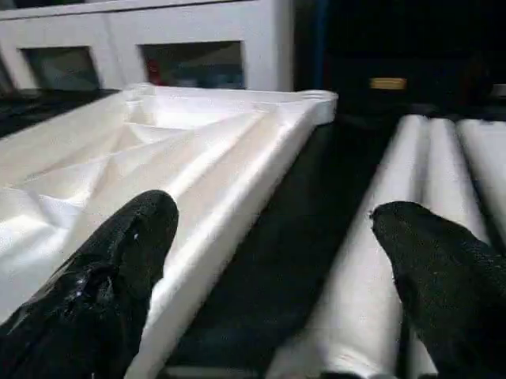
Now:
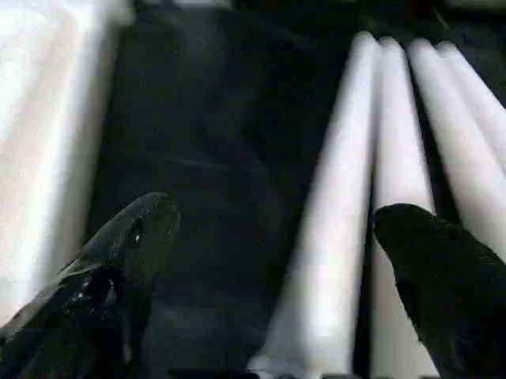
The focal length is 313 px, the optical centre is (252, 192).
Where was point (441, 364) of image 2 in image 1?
on the gripper
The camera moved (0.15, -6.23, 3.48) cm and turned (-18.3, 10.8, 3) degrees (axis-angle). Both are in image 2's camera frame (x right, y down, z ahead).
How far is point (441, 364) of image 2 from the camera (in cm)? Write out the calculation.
Same point in image 1: it moves with the camera, so can't triangulate
Estimated depth ≈ 6.9 cm
